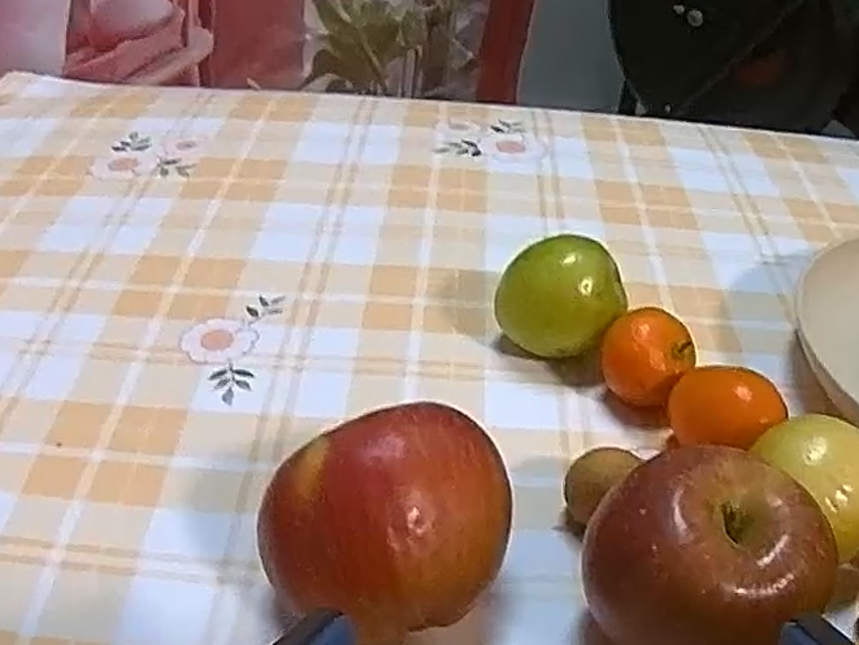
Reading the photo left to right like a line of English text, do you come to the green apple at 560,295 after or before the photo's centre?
after
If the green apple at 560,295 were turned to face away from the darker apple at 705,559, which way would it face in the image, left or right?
left
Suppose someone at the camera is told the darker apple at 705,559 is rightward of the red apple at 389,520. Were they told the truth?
yes
